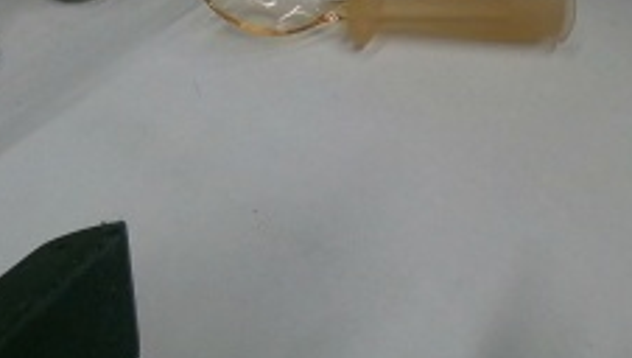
1. Range to the spot at (163, 230)?
[A] 15.7 cm [B] 3.4 cm [C] 7.3 cm [D] 34.1 cm
A
2. Range to the spot at (437, 337)?
[A] 14.2 cm [B] 28.5 cm
A
3. Range to the spot at (543, 320)?
[A] 14.6 cm [B] 31.5 cm
A
4. Range to the spot at (532, 306)?
[A] 14.9 cm [B] 8.5 cm
A
5. Range to the spot at (465, 118)?
[A] 19.2 cm [B] 32.7 cm
A
6. Range to the spot at (381, 60)?
[A] 11.1 cm [B] 39.4 cm [C] 20.9 cm [D] 74.4 cm
C
